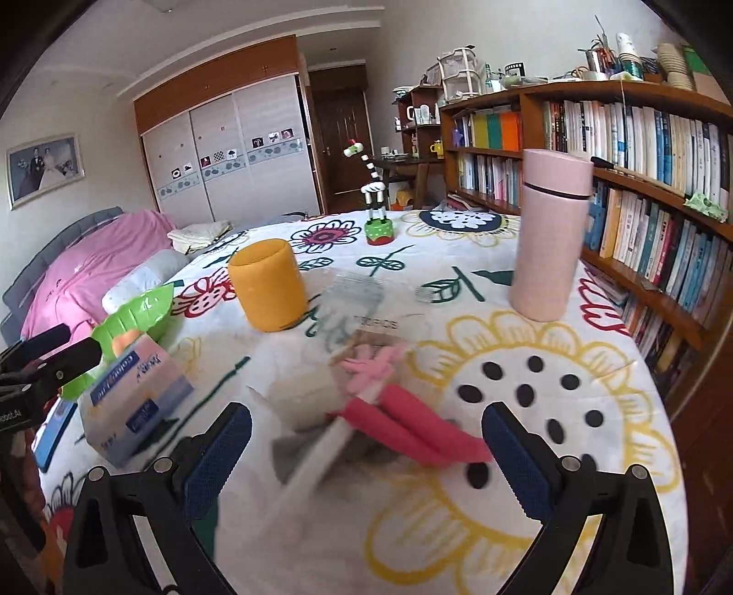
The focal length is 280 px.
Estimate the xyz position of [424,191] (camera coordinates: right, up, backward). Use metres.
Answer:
(0.355, 0.825, -1.621)

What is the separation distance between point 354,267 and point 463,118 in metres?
1.476

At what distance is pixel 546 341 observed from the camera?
0.720 ft

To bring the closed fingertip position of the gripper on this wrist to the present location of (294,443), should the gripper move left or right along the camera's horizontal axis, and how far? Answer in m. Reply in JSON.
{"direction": "left", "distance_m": 0.047}

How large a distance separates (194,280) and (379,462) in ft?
1.522

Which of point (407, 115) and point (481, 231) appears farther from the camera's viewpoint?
point (407, 115)

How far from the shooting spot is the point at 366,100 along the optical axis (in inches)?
160.71

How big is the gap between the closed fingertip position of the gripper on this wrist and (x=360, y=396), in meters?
0.040

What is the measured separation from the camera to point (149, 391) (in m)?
0.190

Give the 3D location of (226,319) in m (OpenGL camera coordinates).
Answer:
(-0.179, 0.004, -0.323)

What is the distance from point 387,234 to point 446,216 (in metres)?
0.148

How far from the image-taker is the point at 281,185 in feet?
10.381

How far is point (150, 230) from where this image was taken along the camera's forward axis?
67.20 inches

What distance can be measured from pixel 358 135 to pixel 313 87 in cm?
133.3

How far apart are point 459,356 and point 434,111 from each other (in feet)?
7.041

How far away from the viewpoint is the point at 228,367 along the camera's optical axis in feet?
0.829

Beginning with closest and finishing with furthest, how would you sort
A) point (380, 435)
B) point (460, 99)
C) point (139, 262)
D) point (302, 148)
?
point (380, 435)
point (460, 99)
point (139, 262)
point (302, 148)

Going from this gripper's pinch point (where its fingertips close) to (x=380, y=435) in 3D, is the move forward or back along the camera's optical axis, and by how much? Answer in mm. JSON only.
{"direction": "forward", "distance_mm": 19}

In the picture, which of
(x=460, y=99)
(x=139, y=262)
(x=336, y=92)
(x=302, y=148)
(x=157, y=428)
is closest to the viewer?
(x=157, y=428)

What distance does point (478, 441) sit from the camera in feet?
0.445

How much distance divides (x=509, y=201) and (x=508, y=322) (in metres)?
1.128

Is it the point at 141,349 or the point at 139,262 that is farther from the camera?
the point at 139,262

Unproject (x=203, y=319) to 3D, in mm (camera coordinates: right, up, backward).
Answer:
(-222, 3, -333)

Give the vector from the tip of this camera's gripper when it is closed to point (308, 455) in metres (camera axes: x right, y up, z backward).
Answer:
(-0.035, -0.040, -0.017)

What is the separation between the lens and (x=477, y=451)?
134mm

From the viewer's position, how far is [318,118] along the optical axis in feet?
13.724
